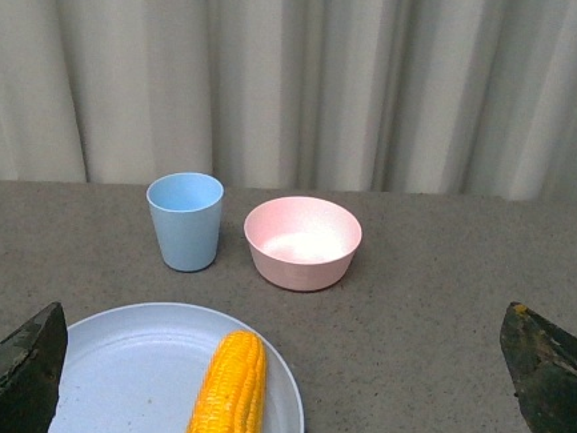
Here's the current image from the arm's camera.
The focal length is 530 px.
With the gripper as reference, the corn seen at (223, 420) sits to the left.
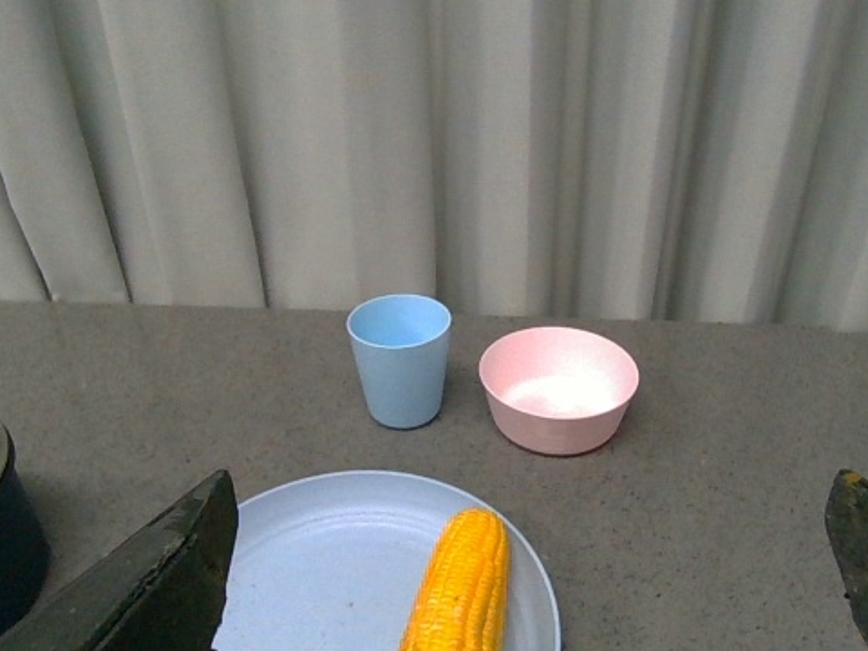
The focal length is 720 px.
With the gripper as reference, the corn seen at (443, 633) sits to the left.
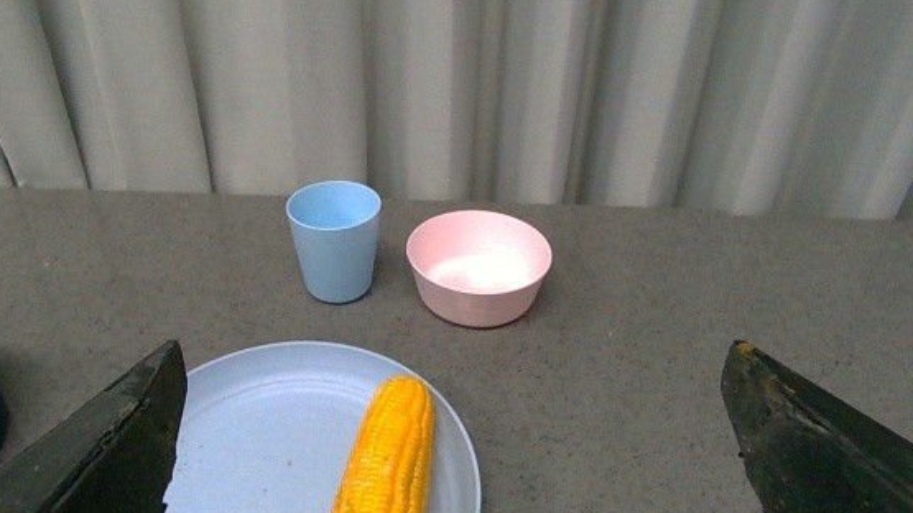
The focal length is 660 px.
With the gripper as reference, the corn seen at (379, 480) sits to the left.
